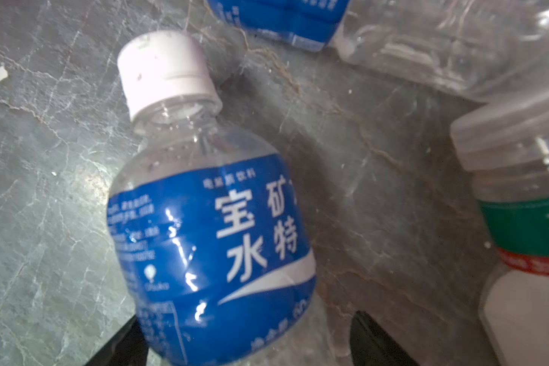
<question>on the wrist cam picture how far up or down is the Pocari Sweat bottle @ [206, 225] from where the fingers aim
Answer in meters.</question>
<answer>Up by 0.051 m.</answer>
<question>What's the lateral misalignment of the Pocari Sweat bottle @ [206, 225] relative to the jaws (meters)?</question>
<answer>Left by 0.009 m.</answer>
